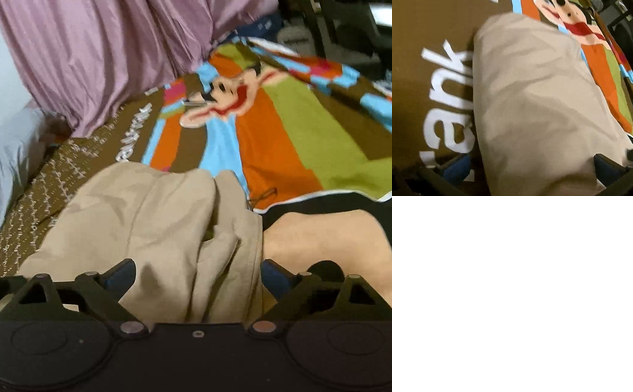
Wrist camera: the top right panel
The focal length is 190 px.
Prompt: For the surface at [536, 87] and the surface at [623, 57], whose distance to the camera is larger? Tell me briefly.
Response: the surface at [623, 57]

Prompt: Check if the beige garment at [536, 95] is closer to camera than the surface at [545, 136]. Answer yes or no.
Response: No

Prompt: What is the distance between the camera and the surface at [555, 96] (meters)? Answer in a sentence.
Response: I'd say 0.167 m.

Prompt: what depth is the surface at [503, 48] at
Give it in meters. Tell me briefly.
Response: Approximately 0.199 m.

